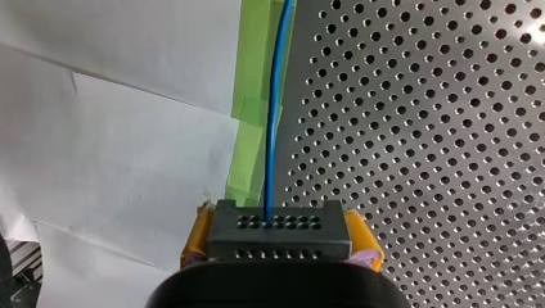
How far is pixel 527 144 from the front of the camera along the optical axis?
0.356 metres

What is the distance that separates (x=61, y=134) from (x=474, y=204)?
1.553 ft

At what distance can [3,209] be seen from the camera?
0.555 meters

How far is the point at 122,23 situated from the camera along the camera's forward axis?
39.4cm

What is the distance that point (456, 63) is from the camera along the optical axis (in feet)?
1.121

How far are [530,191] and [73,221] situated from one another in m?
0.549

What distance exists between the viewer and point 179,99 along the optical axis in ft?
1.344

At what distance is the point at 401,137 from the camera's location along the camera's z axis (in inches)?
14.83

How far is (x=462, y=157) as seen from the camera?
0.374 meters

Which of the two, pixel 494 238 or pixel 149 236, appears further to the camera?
pixel 149 236

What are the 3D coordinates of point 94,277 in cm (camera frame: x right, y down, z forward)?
(-26.1, 16.4, 56.5)

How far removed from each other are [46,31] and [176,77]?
15.8cm

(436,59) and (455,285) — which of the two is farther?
(455,285)

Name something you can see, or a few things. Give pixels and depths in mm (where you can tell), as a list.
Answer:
- worktop (438, 128): 367 mm
- dark connector (279, 225)
- green tape (253, 84): 385 mm

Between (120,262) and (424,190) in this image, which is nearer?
(424,190)

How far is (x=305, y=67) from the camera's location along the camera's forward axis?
368 millimetres

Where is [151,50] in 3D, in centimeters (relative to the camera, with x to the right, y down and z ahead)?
(-12.6, -11.7, 39.7)

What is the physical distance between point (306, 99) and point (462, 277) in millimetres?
260
